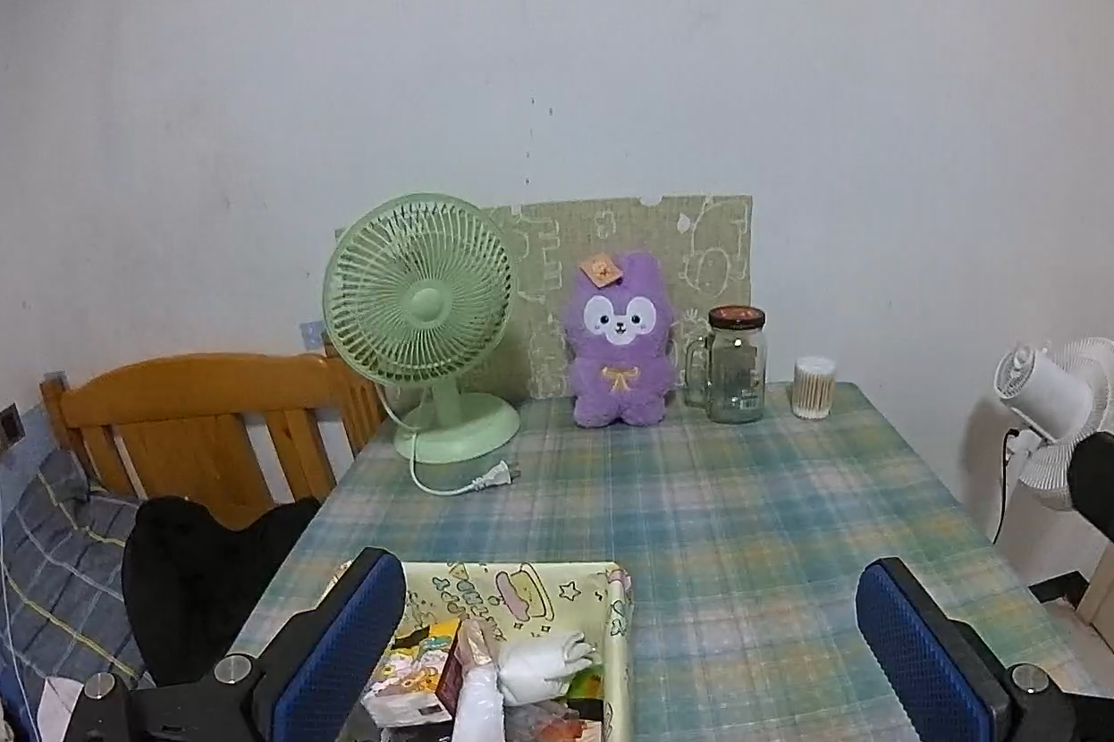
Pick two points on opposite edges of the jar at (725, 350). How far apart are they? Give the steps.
True size ≈ 15.1 cm
Edges: (725, 306), (725, 422)
Size in the image = 422 - 306 = 116 px
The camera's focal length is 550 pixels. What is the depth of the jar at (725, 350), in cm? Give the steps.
Depth = focal length * true size / size in the image = 550 * 15.1 / 116 = 71.6 cm
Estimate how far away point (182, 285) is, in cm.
70.2
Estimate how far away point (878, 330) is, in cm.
79.4
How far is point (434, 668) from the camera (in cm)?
26.4
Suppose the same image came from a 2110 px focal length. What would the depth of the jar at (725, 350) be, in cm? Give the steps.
Depth = focal length * true size / size in the image = 2110 * 15.1 / 116 = 274.7 cm
